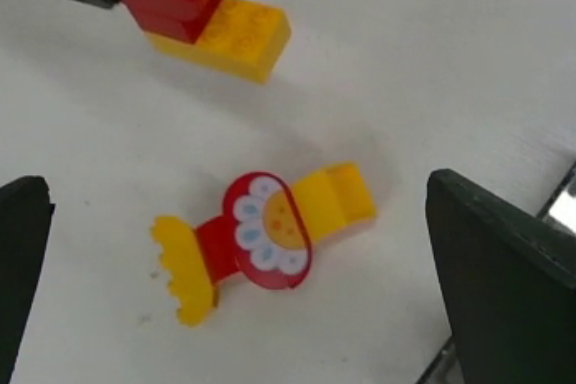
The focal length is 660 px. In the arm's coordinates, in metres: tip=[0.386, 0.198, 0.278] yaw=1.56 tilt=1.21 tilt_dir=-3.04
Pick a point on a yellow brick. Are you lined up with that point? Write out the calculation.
Yellow brick: pixel (244, 40)
Going straight down, the gripper lands at: (381, 264)
Error right in the image: about -0.038 m
Error up in the image: about 0.091 m
Image right, in the arm's axes = (cos(yaw), sin(yaw)) = (cos(1.56), sin(1.56)) = (0.011, 1.000)
Image up, in the arm's axes = (-sin(yaw), cos(yaw)) = (-1.000, 0.011)
Move = error right * image right + error up * image up = -0.038 * (0.011, 1.000) + 0.091 * (-1.000, 0.011) = (-0.091, -0.037) m
Target = tip + move = (0.386, 0.198) + (-0.091, -0.037) = (0.295, 0.161) m
Distance to move = sqrt((-0.091)^2 + (-0.037)^2) = 0.098 m
Lined up (within 0.02 m)? 0.098 >= 0.02, so no
